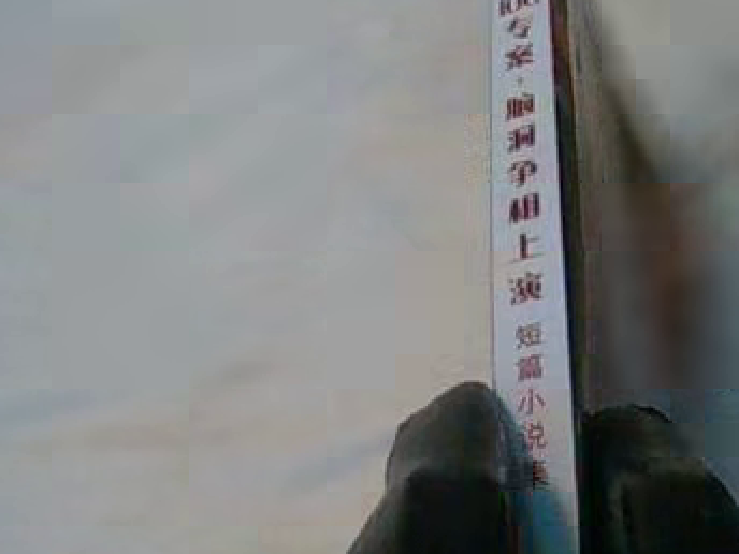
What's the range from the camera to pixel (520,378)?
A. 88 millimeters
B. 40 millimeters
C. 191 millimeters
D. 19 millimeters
A.

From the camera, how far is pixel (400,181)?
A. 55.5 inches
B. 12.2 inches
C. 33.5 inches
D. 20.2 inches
B.

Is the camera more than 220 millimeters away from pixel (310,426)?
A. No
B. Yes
B.

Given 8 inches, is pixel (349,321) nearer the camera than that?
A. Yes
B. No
B.

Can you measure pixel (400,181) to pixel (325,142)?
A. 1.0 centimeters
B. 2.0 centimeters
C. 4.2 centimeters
C.

